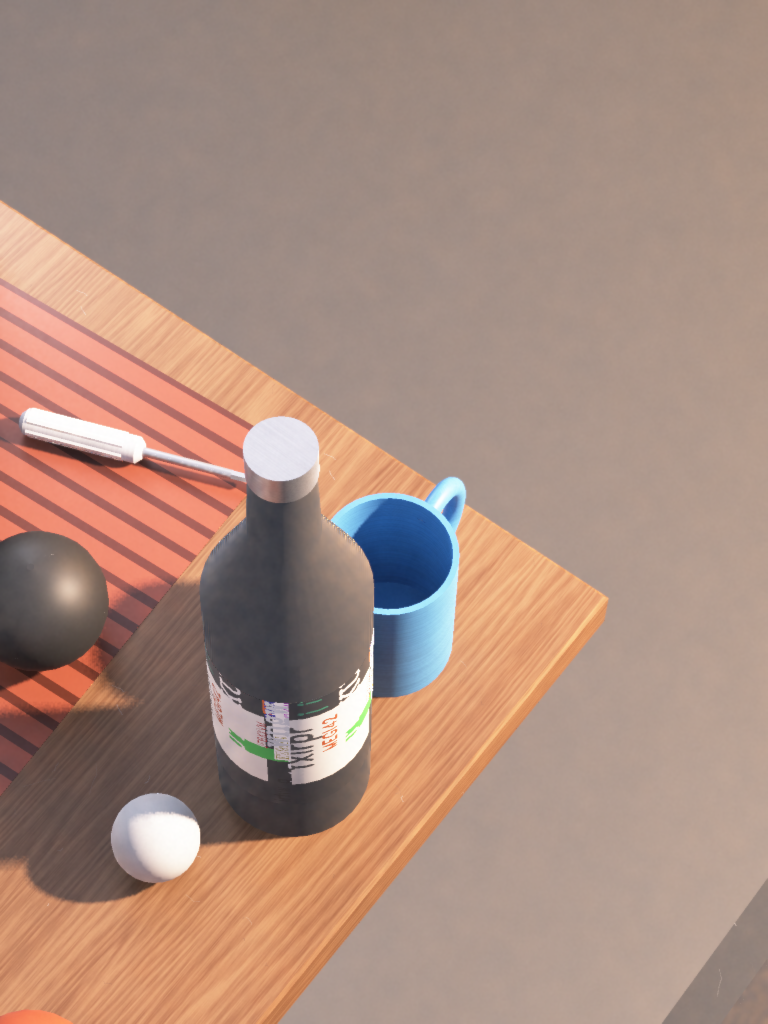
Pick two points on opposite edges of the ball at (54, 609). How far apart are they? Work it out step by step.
True size ≈ 6.7 cm
Edge pixels: (54, 533), (54, 668)
Apparent size = 668 − 533 = 135 px
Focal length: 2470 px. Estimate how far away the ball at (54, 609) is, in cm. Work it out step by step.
Depth = focal length × true size ÷ apparent size = 2470 × 6.7 ÷ 135 = 122.6 cm
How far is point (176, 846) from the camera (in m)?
1.173
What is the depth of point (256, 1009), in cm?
117.1
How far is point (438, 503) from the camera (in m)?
1.222
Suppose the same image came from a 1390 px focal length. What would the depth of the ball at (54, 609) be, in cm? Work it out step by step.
Depth = focal length × true size ÷ apparent size = 1390 × 6.7 ÷ 135 = 69.0 cm
